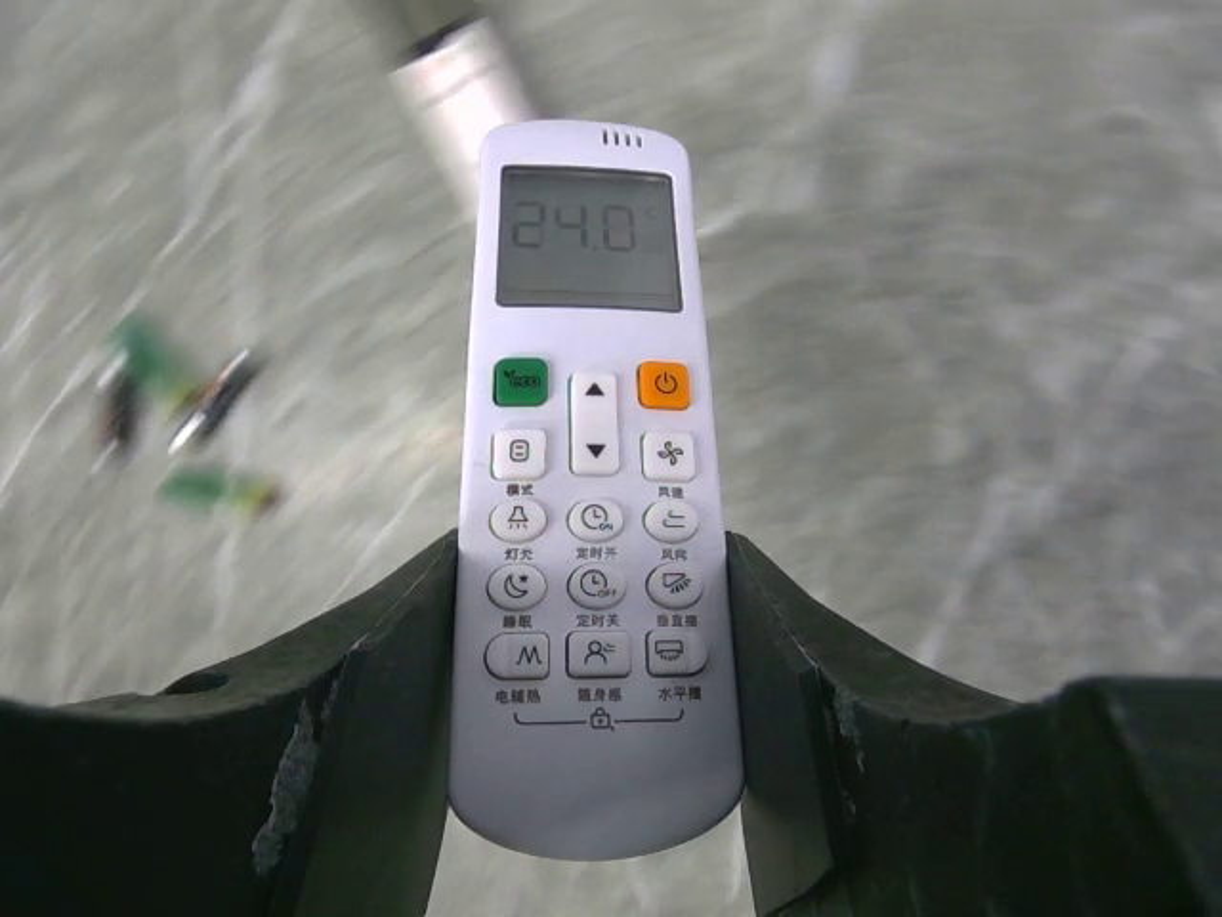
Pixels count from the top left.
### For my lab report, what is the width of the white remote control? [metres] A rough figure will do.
0.04

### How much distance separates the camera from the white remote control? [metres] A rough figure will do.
0.11

